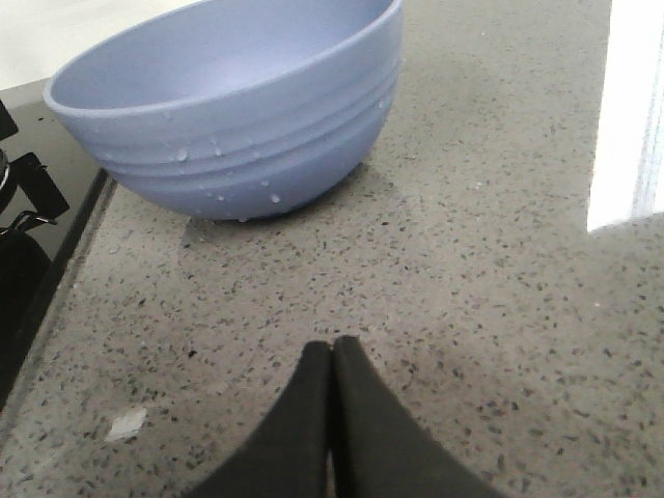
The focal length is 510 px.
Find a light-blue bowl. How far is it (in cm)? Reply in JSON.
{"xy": [234, 99], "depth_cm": 15.6}
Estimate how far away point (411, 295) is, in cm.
17.5
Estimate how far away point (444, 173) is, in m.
0.229
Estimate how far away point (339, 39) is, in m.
0.257
